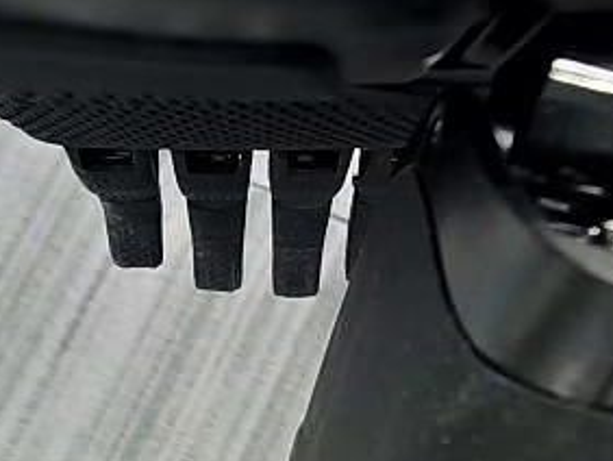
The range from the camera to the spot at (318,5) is 5.3 centimeters.
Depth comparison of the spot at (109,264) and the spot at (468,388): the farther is the spot at (109,264).
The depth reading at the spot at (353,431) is 7.6 centimeters.
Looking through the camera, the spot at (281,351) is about 61.6 centimeters away.
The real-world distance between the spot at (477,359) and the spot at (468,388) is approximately 0.3 centimeters.
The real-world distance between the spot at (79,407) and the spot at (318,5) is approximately 62.6 centimeters.
